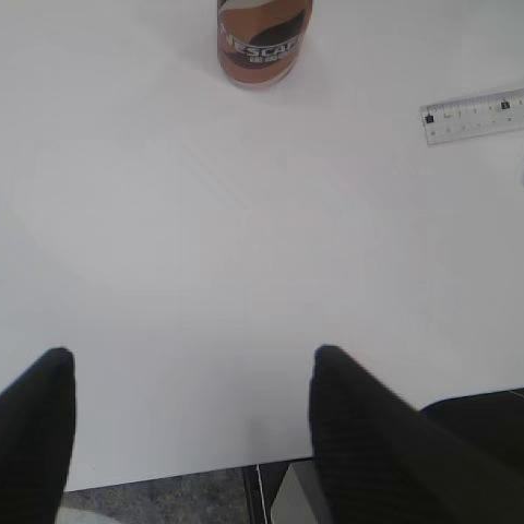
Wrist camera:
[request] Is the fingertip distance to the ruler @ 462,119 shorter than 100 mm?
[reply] No
